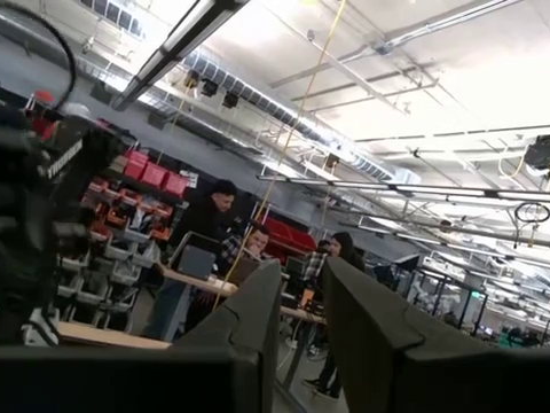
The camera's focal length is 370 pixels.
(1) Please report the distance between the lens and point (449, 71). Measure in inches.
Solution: It's about 124.2 inches away.
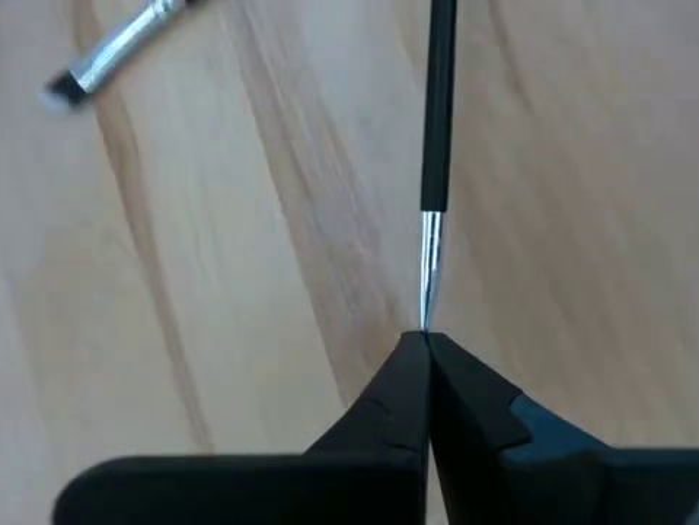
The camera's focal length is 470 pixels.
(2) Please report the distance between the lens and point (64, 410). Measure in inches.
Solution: It's about 5.9 inches away.
